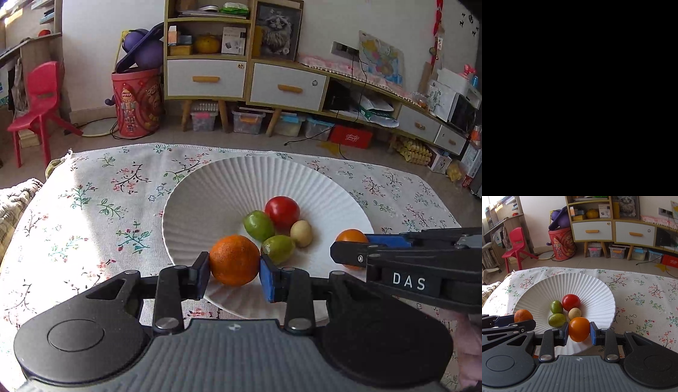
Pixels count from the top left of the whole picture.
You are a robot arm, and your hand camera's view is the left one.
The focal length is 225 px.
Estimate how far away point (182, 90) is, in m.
0.925
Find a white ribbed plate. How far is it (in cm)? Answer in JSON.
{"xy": [241, 180], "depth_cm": 26.4}
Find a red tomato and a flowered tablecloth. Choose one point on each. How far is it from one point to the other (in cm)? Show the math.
Red tomato: pixel (282, 210), depth ≈ 22.6 cm
Flowered tablecloth: pixel (90, 196), depth ≈ 24.5 cm
Gap across the image ≈ 23.3 cm
Depth gap = 24.5 - 22.6 = 1.9 cm
Straight-line distance = sqrt(gap across the image^2 + depth gap^2) = sqrt(23.3^2 + 1.9^2) = 23.4 cm
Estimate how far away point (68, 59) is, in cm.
89.4
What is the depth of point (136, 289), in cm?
8.4
